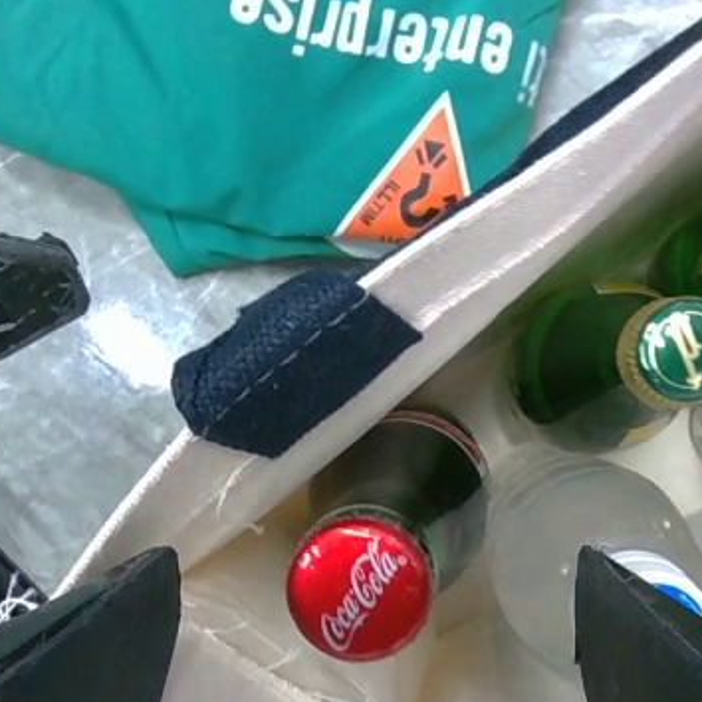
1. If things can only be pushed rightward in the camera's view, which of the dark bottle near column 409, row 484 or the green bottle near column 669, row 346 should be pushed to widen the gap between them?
The green bottle
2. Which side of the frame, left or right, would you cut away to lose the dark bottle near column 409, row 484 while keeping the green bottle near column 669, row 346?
Left
